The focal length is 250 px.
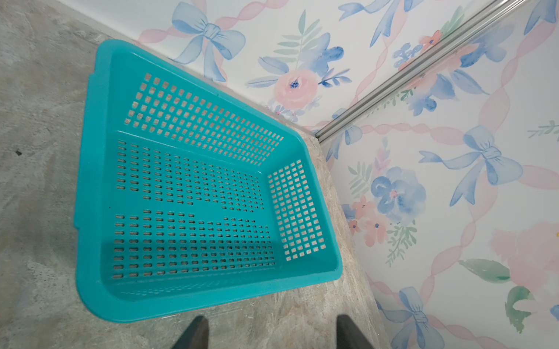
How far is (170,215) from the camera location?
0.327 m

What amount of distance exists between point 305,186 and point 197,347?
15.50 inches

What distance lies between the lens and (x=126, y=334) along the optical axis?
24.0cm

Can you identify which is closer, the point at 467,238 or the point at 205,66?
the point at 205,66

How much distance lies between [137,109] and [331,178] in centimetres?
59.7

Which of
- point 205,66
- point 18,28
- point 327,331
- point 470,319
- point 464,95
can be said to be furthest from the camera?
point 464,95

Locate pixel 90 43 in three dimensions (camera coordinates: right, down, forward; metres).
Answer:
(-0.273, -0.176, 0.357)

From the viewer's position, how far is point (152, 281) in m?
0.277

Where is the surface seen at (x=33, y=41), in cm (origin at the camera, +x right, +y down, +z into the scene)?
(-30.0, -15.2, 30.0)

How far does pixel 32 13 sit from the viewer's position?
31.5 cm

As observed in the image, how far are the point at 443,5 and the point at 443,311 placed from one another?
0.669 metres

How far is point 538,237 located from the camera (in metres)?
0.515

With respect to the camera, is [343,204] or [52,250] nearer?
[52,250]

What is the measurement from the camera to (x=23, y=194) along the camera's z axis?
0.230 m

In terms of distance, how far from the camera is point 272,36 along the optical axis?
0.524 meters

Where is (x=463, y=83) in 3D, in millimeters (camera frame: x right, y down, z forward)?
(462, -215, 644)

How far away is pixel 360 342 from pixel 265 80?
602 mm

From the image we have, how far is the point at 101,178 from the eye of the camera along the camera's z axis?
189 mm

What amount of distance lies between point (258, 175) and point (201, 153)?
0.132 metres

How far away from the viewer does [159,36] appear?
0.452 meters

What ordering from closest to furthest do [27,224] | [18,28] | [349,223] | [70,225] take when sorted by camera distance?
1. [27,224]
2. [70,225]
3. [18,28]
4. [349,223]

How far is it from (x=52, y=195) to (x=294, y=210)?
33.7 cm

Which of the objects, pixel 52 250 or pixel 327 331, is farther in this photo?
pixel 327 331
